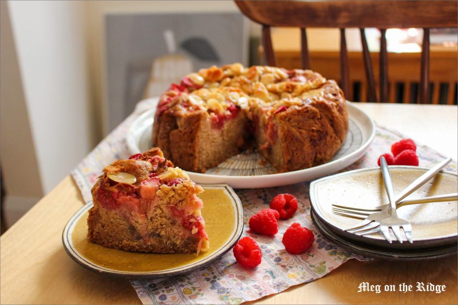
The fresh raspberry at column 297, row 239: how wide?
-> 0.025 m
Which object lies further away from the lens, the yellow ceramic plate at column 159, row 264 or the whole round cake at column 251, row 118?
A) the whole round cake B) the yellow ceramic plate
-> A)
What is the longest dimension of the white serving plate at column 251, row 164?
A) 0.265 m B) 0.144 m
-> A)
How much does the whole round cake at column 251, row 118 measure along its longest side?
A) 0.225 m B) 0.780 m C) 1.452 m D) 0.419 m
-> A)
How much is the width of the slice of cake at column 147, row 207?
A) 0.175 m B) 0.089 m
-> B)
